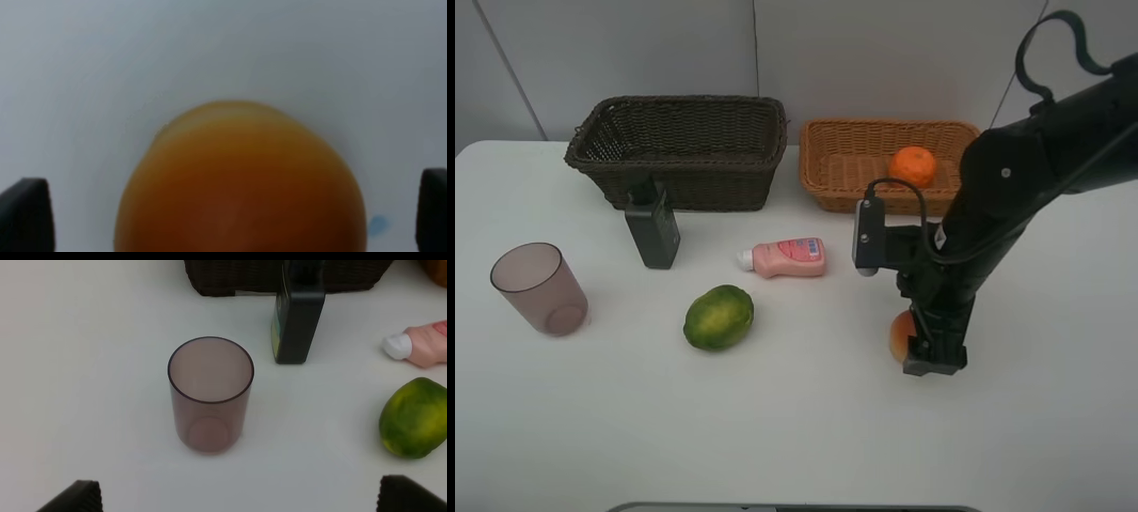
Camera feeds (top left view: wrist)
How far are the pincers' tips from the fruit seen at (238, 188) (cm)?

0.4 centimetres

